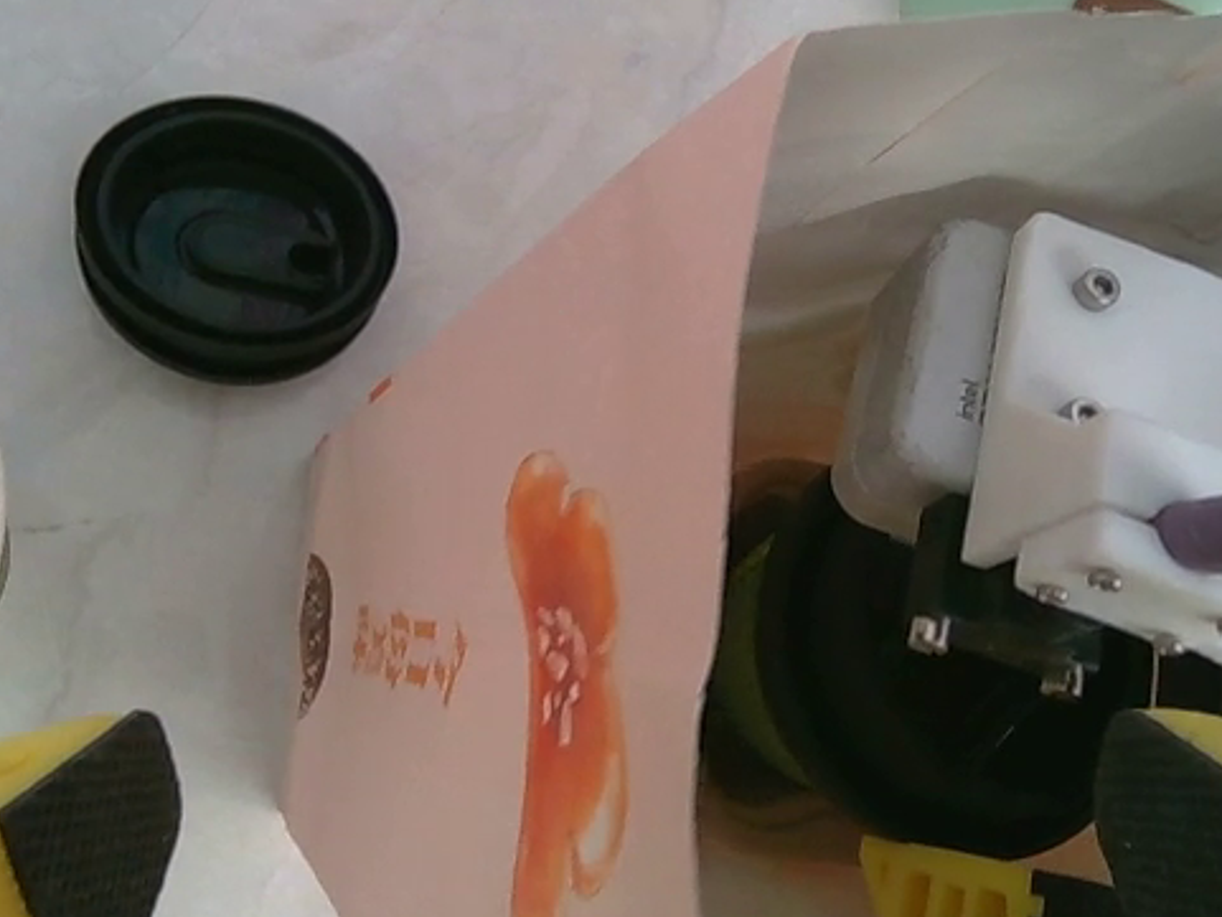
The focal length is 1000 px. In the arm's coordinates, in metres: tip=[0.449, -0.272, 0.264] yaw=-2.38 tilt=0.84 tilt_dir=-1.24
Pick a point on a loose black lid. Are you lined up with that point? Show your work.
Loose black lid: pixel (237, 234)
Where the gripper would land, going straight down: (300, 715)
Error right in the image ~ -0.033 m
Error up in the image ~ 0.142 m
Image right, in the arm's axes = (cos(yaw), sin(yaw)) = (cos(-2.38), sin(-2.38)) = (-0.724, -0.690)
Image up, in the arm's axes = (-sin(yaw), cos(yaw)) = (0.690, -0.724)
Move = error right * image right + error up * image up = -0.033 * (-0.724, -0.690) + 0.142 * (0.690, -0.724) = (0.122, -0.080) m
Target = tip + move = (0.449, -0.272) + (0.122, -0.080) = (0.571, -0.352) m
Length of the move = sqrt(0.122**2 + (-0.080)**2) = 0.146 m
Lined up (within 0.02 m)? 0.146 >= 0.02, so no
